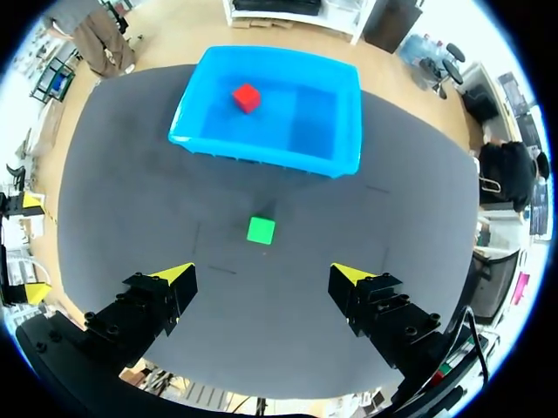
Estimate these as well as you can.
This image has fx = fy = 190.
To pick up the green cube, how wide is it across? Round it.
0.03 meters.

